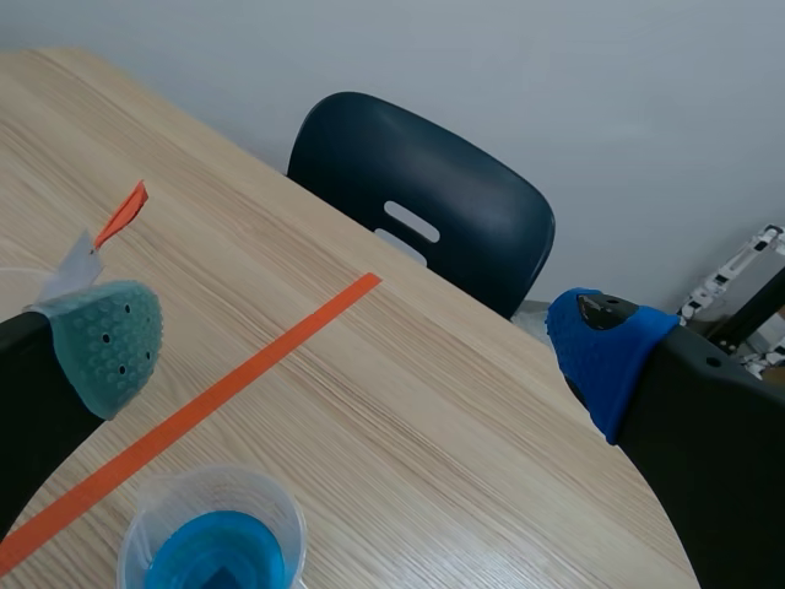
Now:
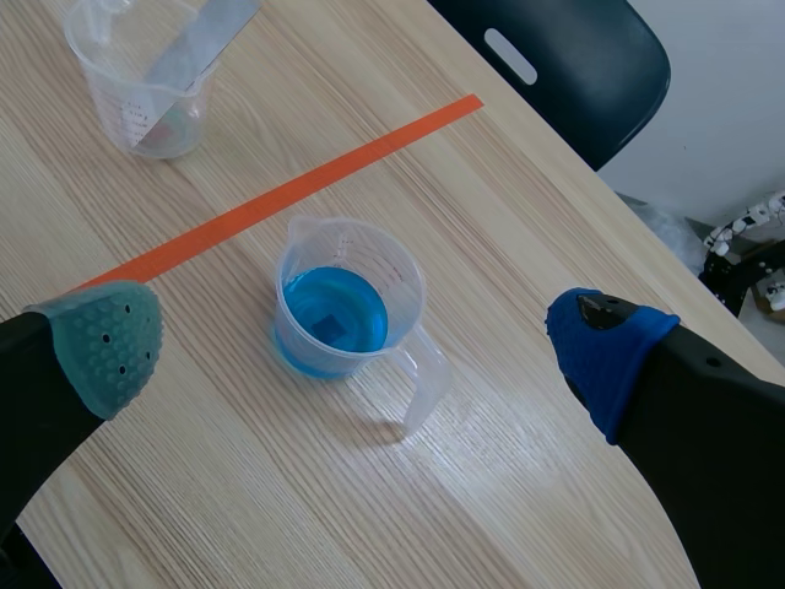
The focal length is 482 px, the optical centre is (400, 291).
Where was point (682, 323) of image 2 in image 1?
hidden
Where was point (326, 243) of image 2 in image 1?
[194, 494]
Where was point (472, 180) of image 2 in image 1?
[378, 361]
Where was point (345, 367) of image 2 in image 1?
out of view
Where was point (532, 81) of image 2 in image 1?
[437, 239]
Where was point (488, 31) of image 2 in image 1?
[386, 203]
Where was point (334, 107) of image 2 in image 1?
[224, 320]
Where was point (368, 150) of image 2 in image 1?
[263, 356]
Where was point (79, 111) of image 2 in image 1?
out of view
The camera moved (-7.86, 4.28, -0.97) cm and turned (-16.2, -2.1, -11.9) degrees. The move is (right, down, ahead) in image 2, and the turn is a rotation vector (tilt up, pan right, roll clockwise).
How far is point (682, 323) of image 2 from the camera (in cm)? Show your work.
Same point in image 1: hidden, so can't triangulate
Estimated depth ≈ 51.7 cm
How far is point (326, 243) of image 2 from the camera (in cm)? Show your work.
Same point in image 1: (194, 494)
Lens distortion: small
Without the rotation = (194, 494) rotated by (16.2, 2.1, 11.9) degrees = (205, 306)
Disparity in x = 205 − 326 = -121 px
Pixels from centre = 205 − 400 = -195 px
Depth = (focal length × move right − pixels from centre × move ahead) ÷ disparity = (482 × (-7.86) − (-195) × (-0.97)) ÷ (-121) = (-3788.52 − 189.15) ÷ (-121) = -3977.67 ÷ (-121) = 32.9 cm
